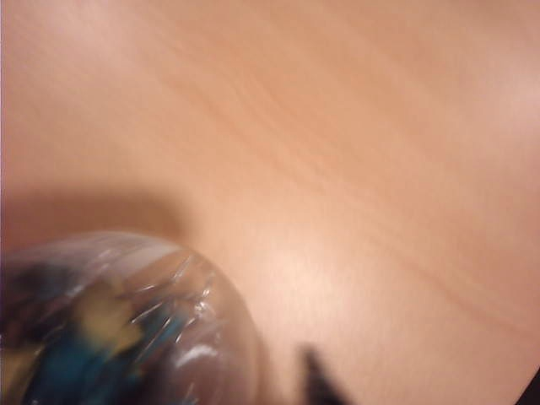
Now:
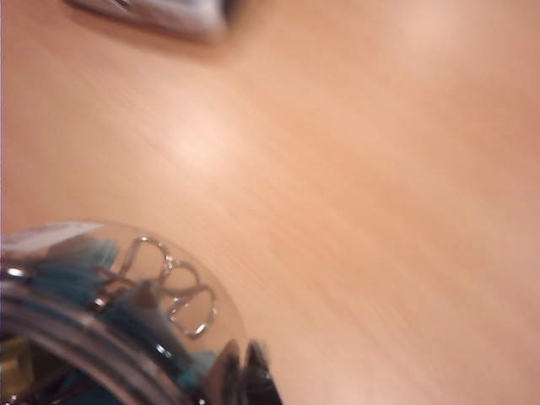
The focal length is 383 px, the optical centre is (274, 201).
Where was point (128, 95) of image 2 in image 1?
out of view
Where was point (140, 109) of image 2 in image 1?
out of view
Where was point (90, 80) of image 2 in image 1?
out of view
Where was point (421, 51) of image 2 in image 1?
out of view
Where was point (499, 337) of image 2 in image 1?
[388, 115]
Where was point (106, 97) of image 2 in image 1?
out of view
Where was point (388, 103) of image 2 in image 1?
out of view
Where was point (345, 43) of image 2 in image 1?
out of view
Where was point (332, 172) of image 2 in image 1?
out of view
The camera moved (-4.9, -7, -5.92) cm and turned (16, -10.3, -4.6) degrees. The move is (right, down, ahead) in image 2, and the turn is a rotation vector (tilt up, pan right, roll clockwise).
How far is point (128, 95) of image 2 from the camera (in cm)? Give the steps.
Same point in image 1: out of view, so can't triangulate
Estimated depth ~ 32.3 cm
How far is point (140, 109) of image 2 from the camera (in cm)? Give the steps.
Same point in image 1: out of view, so can't triangulate
Estimated depth ~ 31.7 cm
